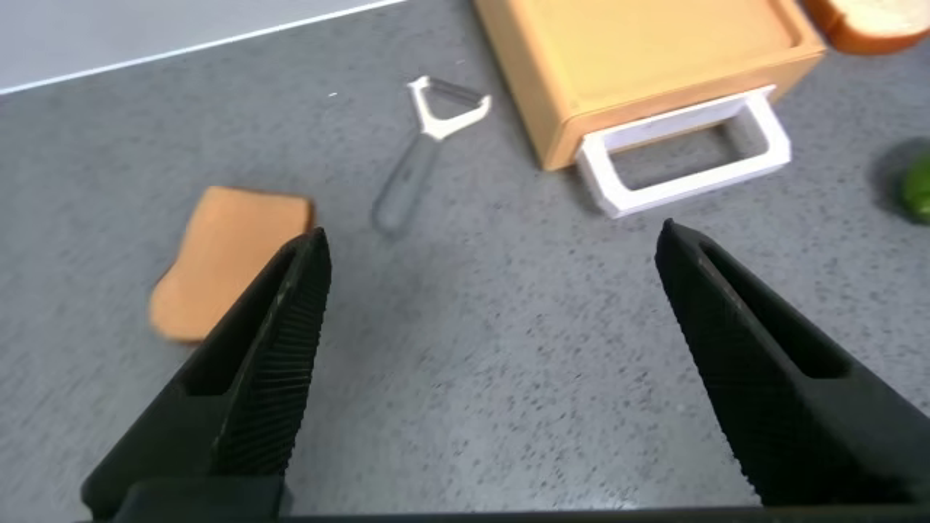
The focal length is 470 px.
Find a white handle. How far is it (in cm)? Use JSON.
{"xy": [744, 108], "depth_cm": 34.9}
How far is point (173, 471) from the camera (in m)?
0.063
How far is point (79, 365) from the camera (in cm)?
32.2
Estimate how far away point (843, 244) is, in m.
0.358
